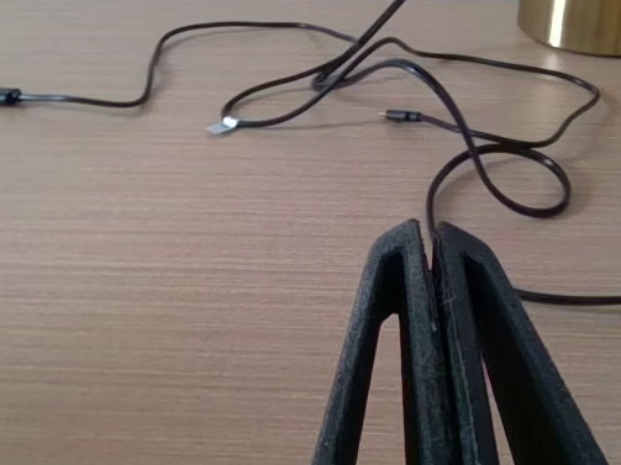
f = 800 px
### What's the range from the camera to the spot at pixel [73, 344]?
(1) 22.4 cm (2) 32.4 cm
2

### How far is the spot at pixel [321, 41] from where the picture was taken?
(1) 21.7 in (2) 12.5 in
1

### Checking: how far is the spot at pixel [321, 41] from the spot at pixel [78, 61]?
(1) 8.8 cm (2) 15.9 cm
2

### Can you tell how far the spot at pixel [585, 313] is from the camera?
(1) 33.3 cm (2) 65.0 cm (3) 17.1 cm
1

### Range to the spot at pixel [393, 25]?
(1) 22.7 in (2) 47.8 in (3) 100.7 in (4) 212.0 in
1

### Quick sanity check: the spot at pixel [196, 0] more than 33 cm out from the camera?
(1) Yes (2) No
1

